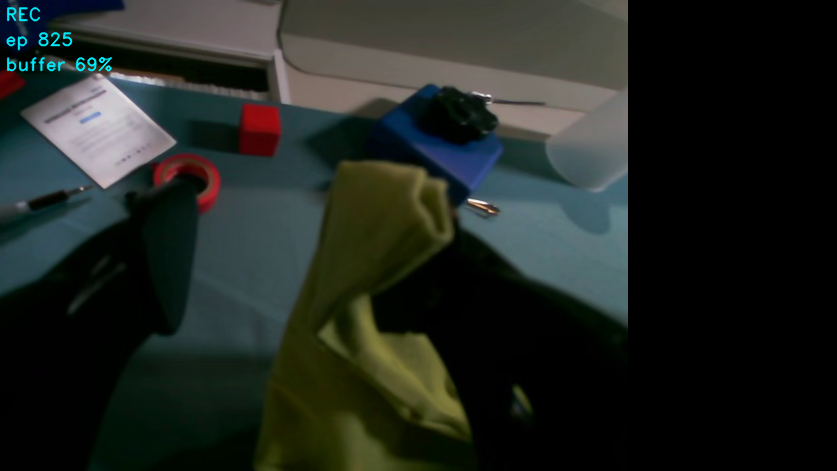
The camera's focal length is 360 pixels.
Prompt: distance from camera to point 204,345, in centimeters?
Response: Around 21.8 cm.

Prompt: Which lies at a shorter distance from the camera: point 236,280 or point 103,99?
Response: Point 236,280, it seems.

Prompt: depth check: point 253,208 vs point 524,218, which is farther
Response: Point 524,218 lies farther out.

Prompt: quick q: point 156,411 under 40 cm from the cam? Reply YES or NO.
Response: YES

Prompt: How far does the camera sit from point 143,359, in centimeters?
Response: Estimated at 20.5 cm.

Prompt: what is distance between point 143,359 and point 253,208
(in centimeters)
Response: About 13.0 cm apart.

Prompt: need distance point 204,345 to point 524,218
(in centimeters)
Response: 30.5 cm or so.

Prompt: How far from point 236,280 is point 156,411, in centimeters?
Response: Best guess: 9.2 cm.

